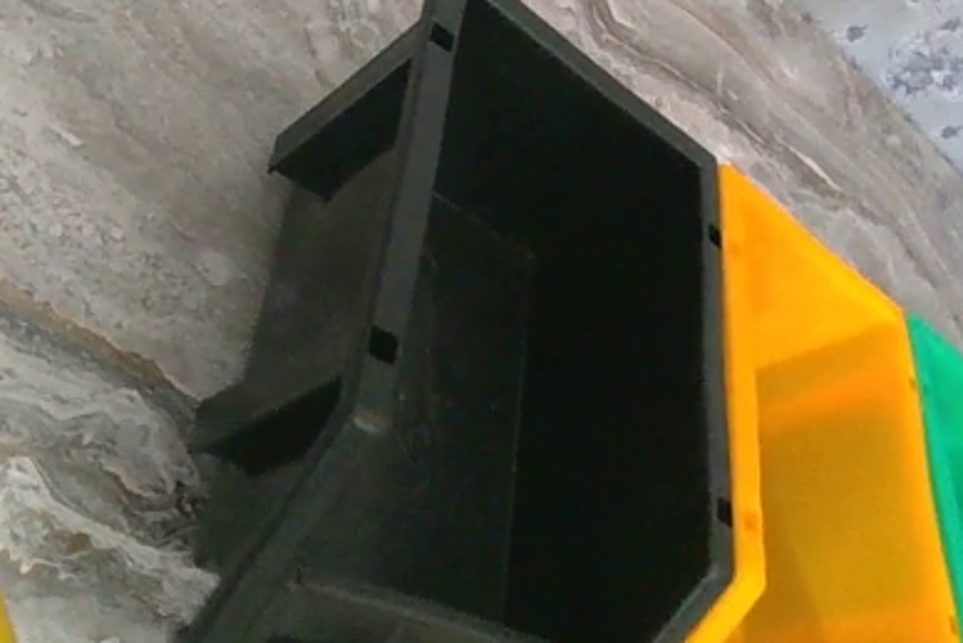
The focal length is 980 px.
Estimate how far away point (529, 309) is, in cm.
35.6
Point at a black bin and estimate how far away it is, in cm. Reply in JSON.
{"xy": [465, 515], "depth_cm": 31.0}
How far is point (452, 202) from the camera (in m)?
0.343
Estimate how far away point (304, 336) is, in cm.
24.2
